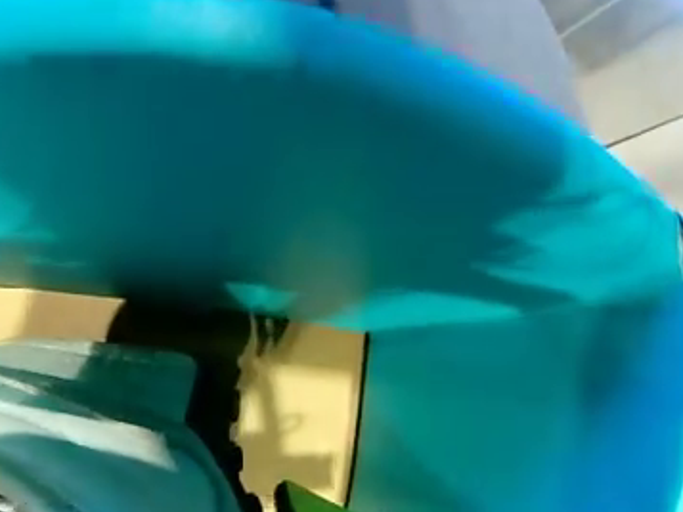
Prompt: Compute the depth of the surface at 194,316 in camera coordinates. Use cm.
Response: 14.6 cm

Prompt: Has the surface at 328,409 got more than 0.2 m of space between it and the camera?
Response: No

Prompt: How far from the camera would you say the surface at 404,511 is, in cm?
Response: 11.7 cm

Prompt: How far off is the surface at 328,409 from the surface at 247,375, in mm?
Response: 37 mm

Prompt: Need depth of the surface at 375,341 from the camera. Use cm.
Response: 16.3 cm

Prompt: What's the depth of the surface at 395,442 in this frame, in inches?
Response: 5.3 in

